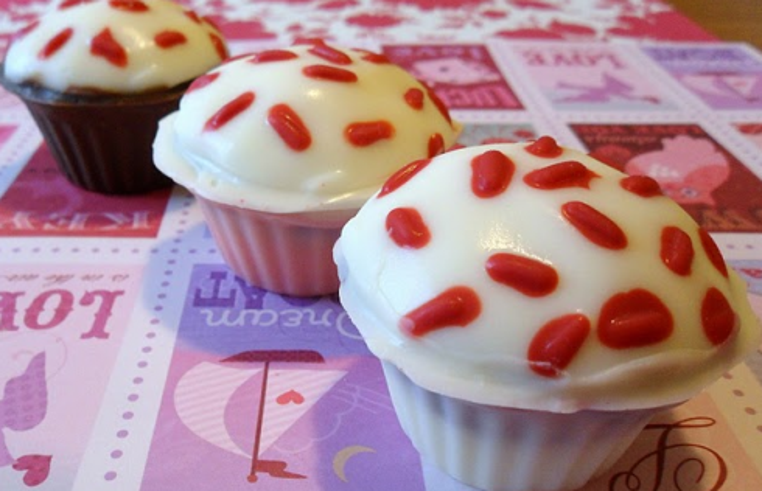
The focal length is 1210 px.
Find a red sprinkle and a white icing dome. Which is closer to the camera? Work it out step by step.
Red sprinkle: pixel (443, 311), depth ≈ 12.2 cm
White icing dome: pixel (300, 128), depth ≈ 14.9 cm
Compare the depths: 12.2 < 14.9
Answer: red sprinkle
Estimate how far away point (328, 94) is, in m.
0.152
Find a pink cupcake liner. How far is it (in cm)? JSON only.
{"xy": [276, 249], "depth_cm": 15.9}
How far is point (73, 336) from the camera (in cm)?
15.4
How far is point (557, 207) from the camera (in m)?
0.125
